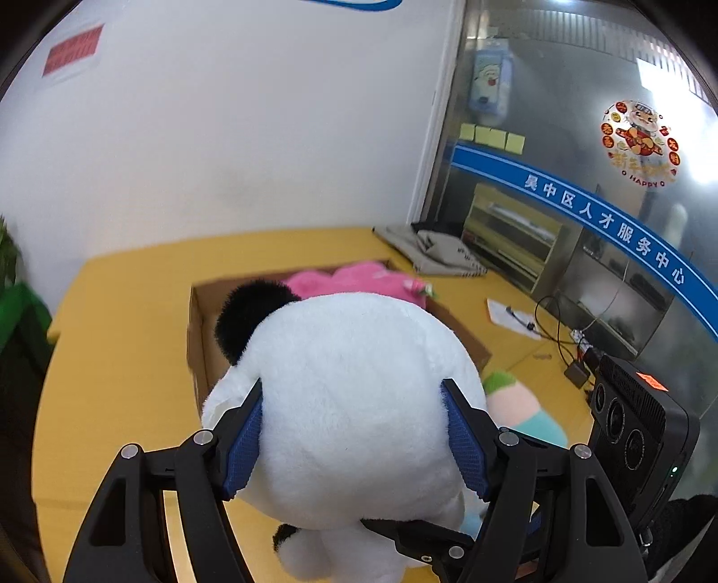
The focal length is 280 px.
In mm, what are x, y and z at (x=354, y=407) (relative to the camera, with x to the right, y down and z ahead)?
(-1, 34, 93)

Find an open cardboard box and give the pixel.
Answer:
(202, 341)

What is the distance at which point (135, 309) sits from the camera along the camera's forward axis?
1.547ft

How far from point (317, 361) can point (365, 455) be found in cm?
3.9

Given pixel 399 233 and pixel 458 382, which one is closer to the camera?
pixel 458 382

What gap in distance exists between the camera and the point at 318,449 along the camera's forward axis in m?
0.086

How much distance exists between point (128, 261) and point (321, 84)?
831mm

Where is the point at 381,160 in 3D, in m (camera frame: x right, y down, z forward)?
(0.100, -0.587, 0.965)

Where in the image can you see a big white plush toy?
(355, 404)

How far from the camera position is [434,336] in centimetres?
11.1

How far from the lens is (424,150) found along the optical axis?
1021mm

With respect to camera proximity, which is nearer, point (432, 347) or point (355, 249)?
point (432, 347)

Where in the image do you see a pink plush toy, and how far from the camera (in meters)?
(359, 278), 0.529 meters

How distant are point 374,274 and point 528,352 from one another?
447 mm

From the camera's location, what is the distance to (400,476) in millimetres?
88

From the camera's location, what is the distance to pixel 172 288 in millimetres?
561

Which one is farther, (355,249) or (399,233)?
(399,233)

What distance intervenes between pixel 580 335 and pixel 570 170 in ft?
1.844

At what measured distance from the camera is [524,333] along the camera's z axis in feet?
2.182

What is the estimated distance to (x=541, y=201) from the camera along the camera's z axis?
0.770 m
